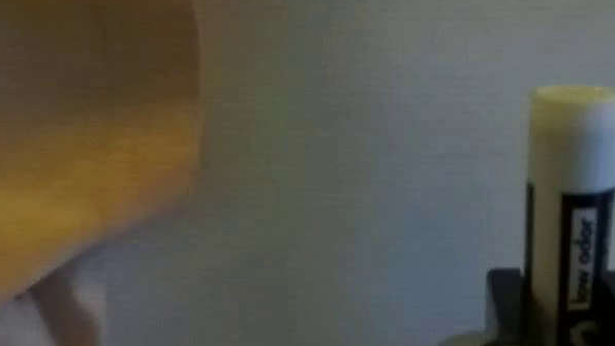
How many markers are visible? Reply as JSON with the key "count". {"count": 1}
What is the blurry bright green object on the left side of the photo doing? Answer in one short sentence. The blurry object on the left is orange-brown rather than bright green, and it just extends in from the edge of the photo.
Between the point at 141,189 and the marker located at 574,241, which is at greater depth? The point at 141,189 is the farther one.
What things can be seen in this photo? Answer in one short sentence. A marker with dark and white lettering areas stands at the right, a blurry orange-brown rounded object is at the upper left, and a plain grey surface is behind them.
